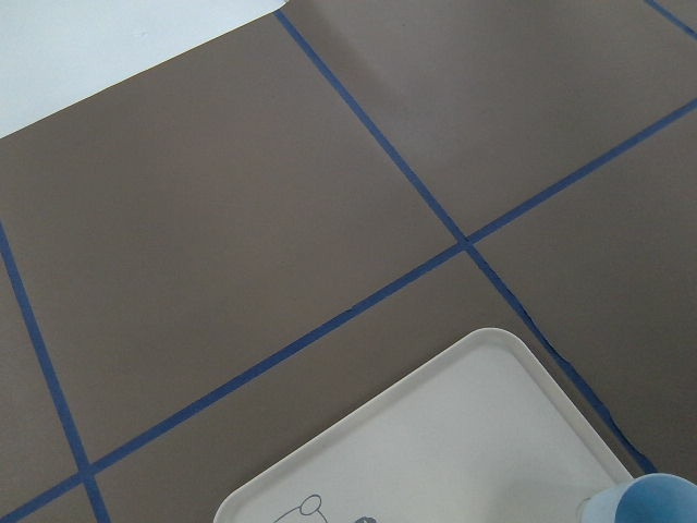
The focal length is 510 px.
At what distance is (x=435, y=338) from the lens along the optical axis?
0.46 m

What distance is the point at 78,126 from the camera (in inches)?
23.00

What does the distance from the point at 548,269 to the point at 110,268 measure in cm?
43.1

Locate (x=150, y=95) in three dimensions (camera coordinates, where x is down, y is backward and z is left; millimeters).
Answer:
(-200, -599, 235)

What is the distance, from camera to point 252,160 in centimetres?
55.5

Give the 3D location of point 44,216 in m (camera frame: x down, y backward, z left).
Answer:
(-0.051, -0.537, 0.324)

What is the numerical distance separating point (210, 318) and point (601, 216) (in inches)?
15.68

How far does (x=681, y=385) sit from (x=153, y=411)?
1.517 ft

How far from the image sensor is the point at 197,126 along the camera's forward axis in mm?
577

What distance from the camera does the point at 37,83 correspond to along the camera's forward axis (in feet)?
2.47

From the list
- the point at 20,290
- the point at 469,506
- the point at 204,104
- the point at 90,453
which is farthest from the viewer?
the point at 204,104

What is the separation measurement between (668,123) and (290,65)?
0.43 metres

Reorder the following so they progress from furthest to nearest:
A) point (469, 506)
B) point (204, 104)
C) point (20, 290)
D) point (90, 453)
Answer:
point (204, 104)
point (20, 290)
point (90, 453)
point (469, 506)

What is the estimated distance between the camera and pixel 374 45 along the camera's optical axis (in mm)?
616

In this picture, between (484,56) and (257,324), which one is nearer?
(257,324)

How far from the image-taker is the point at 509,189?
526 mm

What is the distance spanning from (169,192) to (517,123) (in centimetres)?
38.7

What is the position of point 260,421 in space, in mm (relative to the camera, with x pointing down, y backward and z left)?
(136, -441, 77)

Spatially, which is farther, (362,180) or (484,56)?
(484,56)

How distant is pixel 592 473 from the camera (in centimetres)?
41.0

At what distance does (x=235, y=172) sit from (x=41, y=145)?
9.12 inches

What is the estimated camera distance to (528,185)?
1.728 ft
